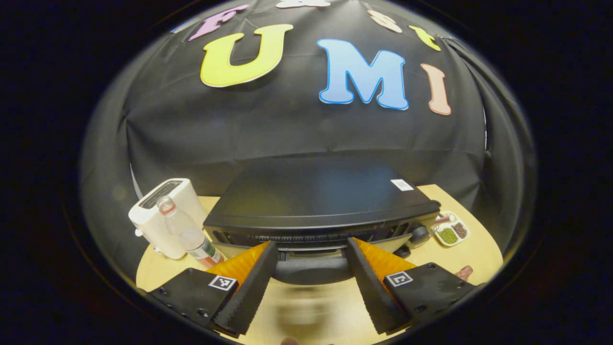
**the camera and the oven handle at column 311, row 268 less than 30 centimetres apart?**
yes

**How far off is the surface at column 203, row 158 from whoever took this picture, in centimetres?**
45.9

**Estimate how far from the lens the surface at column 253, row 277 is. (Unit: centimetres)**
7.7

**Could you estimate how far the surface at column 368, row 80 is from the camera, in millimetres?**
387

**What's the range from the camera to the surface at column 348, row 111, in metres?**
0.436

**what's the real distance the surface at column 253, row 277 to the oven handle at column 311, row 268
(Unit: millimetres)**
74

